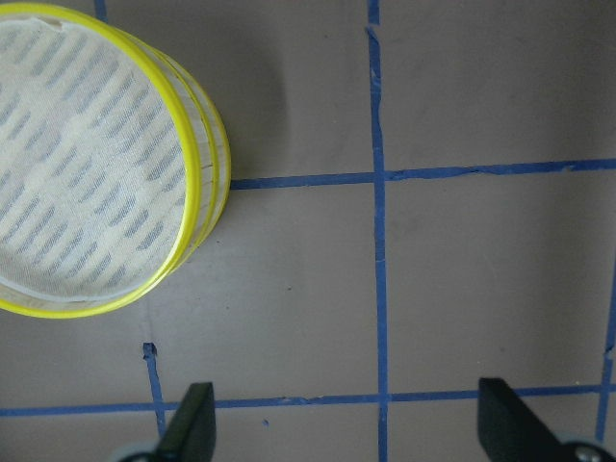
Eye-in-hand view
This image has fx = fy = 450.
Between the spot at <501, 448> and the spot at <13, 306>, the greater distance from the camera belongs to the spot at <13, 306>.
Weighing the spot at <214, 340> against the spot at <342, 81> for camera distance, the nearer is the spot at <342, 81>.
The real-world distance between the spot at <166, 71> and the spot at <214, 340> is approximately 27.4 centimeters.
The distance of the spot at <13, 306> from the spot at <501, 448> is about 35.3 centimeters.
The Euclidean distance from the spot at <222, 266> to the spot at <96, 115> measures 18.3 centimeters.
